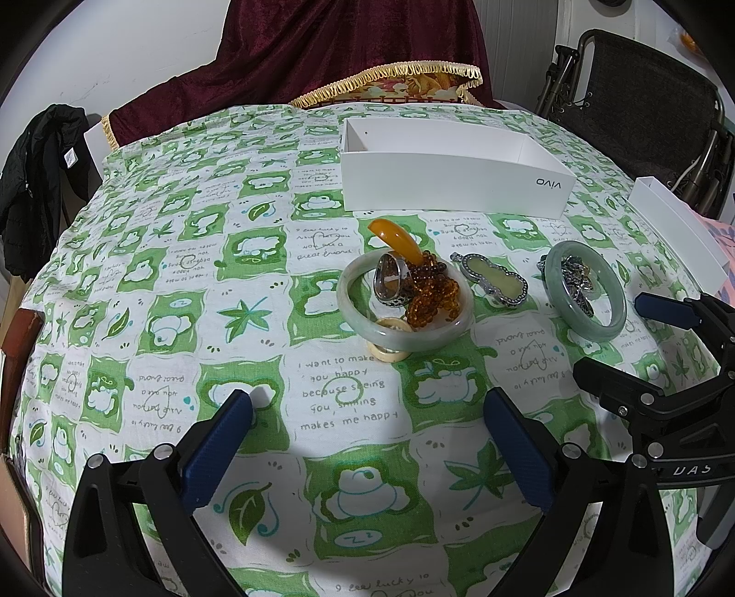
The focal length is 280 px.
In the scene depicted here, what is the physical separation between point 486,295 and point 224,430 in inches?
5.54

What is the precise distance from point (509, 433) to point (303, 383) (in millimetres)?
85

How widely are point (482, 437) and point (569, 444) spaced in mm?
42

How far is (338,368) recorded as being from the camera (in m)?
0.122

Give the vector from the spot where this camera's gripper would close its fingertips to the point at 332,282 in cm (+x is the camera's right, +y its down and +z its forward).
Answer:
(-1.9, -5.1, 2.1)

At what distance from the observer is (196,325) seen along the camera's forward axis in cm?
13.3

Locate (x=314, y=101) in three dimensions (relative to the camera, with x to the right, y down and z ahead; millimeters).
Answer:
(-95, -376, 393)

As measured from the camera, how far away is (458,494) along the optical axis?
8.6 centimetres

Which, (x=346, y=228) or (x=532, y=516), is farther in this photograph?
(x=346, y=228)

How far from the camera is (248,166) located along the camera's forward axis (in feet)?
0.797

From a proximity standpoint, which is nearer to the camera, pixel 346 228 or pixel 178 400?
pixel 178 400

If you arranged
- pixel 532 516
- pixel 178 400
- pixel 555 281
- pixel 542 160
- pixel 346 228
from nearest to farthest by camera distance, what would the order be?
pixel 532 516, pixel 178 400, pixel 555 281, pixel 346 228, pixel 542 160

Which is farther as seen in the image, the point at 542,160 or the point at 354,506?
the point at 542,160

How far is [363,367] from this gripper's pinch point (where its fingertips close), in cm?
1.4

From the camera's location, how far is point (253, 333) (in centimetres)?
13.2

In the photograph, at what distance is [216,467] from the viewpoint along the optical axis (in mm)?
74

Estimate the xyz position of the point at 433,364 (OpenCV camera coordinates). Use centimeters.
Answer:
(2.9, 2.3, 12.3)

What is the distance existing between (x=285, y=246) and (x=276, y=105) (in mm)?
386

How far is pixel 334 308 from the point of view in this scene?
0.465ft

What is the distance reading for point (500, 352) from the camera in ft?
0.412

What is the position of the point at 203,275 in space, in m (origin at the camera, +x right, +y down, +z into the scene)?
(-0.104, -0.023, 0.155)

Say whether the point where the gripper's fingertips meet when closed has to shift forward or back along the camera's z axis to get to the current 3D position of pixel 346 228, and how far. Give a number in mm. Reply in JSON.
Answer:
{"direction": "forward", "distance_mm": 48}

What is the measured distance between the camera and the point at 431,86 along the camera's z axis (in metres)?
0.399

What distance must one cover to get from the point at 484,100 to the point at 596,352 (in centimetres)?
56.3

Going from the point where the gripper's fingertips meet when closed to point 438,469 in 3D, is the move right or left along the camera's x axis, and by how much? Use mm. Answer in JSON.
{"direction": "right", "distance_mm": 27}

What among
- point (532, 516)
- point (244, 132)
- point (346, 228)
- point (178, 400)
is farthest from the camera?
point (244, 132)
